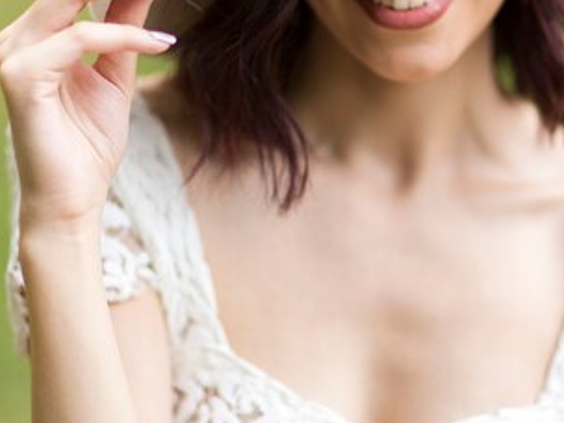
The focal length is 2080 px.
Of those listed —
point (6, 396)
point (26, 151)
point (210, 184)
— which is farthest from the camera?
point (6, 396)

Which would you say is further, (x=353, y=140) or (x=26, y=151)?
(x=353, y=140)

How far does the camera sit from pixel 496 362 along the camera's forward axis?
255 cm

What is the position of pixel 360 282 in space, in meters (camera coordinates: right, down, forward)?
(0.10, 0.09, 2.60)

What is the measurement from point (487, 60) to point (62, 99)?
0.66 meters

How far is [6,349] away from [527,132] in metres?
2.71

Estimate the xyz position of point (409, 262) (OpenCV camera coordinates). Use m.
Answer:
(0.16, 0.06, 2.62)

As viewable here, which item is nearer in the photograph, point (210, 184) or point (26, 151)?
point (26, 151)

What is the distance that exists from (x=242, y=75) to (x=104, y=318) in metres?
0.42

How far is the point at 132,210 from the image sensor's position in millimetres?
2501

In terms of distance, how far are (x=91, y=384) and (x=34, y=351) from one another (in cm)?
7

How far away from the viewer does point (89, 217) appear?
2.22m

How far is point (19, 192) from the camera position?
2375 millimetres

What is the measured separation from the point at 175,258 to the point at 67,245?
33 cm

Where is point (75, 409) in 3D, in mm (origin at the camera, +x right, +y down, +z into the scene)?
(-220, 210, 2228)

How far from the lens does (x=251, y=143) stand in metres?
2.60

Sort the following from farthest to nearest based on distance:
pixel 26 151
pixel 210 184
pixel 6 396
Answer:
pixel 6 396 > pixel 210 184 > pixel 26 151

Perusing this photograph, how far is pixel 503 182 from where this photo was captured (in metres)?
2.66

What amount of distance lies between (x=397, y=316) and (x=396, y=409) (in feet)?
0.43

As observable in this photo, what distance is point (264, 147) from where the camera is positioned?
101 inches

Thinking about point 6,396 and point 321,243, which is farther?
point 6,396

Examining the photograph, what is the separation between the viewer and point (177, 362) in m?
2.49

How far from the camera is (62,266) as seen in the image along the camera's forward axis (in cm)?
220
